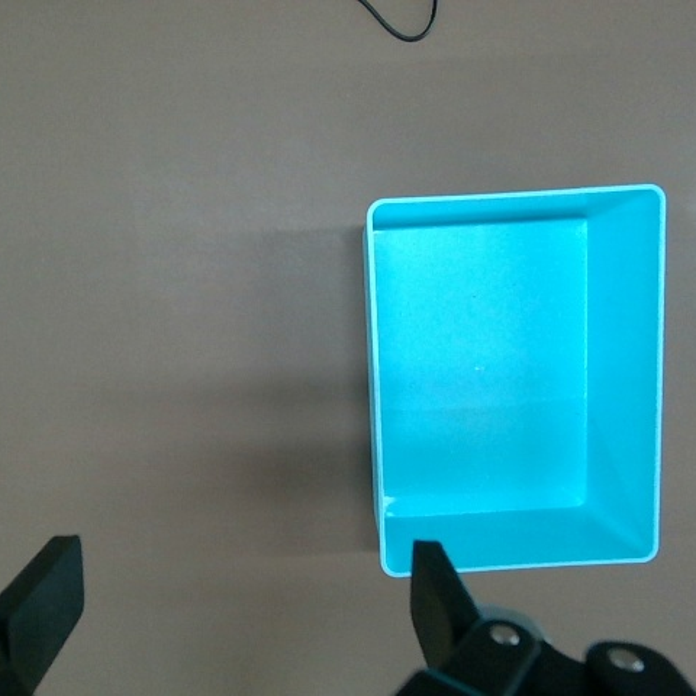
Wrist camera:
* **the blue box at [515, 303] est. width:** 10 inches
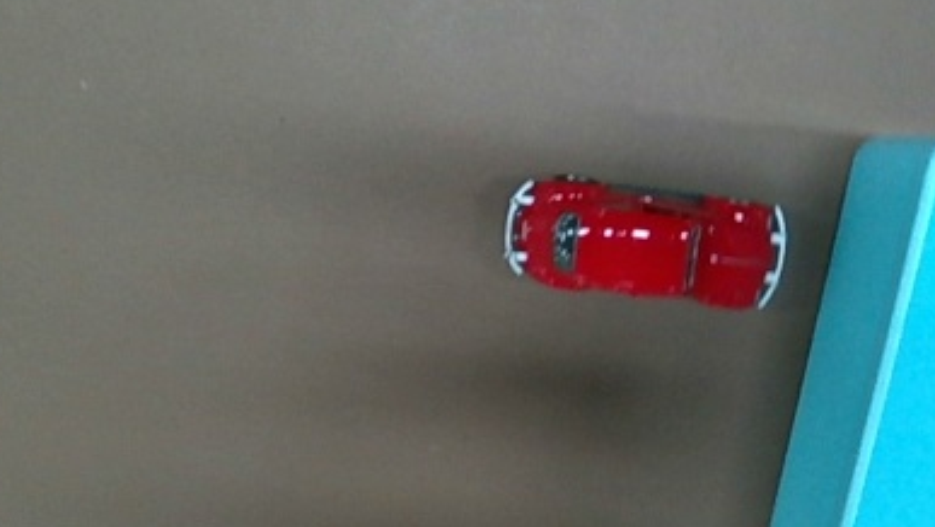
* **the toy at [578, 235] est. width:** 2 inches
